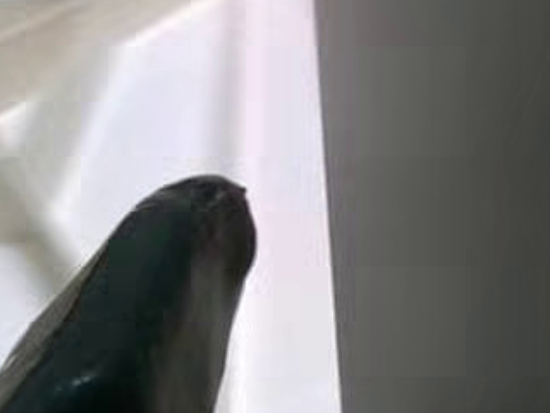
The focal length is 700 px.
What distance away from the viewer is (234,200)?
9.5 centimetres

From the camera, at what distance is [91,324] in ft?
0.222

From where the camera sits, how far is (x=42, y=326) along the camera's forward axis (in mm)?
72

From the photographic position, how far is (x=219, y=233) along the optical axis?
8.7cm

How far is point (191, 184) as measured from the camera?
9.4 cm

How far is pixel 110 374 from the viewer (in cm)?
6.4

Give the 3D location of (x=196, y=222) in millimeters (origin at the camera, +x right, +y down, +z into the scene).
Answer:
(-9, 2, 84)

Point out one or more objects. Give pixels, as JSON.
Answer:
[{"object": "ribbed white tabletop", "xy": [28, 145]}]

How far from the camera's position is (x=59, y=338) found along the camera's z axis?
6.7 centimetres

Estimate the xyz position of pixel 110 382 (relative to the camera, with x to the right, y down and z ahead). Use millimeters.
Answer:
(-14, 15, 64)

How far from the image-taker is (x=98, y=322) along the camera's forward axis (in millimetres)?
68
